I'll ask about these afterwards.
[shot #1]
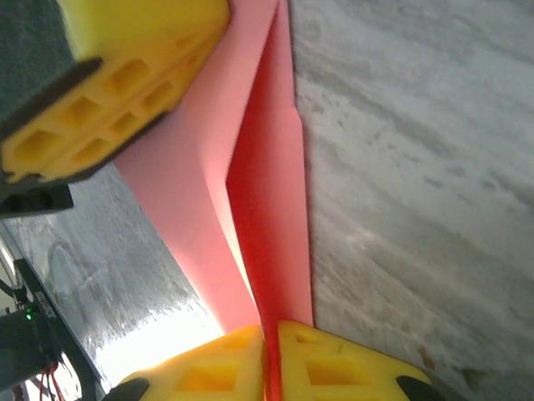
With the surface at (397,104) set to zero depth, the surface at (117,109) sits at 0.02 meters.
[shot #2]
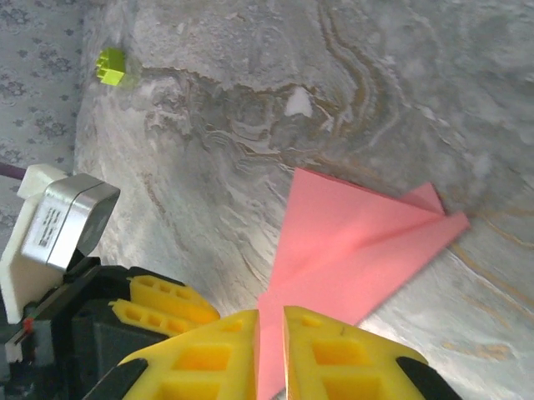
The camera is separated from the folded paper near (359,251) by 0.16 meters.
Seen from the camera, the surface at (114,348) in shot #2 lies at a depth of 0.16 meters.
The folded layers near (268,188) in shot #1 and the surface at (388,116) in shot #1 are 0.03 meters apart.
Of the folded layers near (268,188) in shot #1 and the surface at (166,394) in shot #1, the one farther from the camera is the folded layers near (268,188) in shot #1.
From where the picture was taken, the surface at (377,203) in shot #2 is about 0.16 meters away.
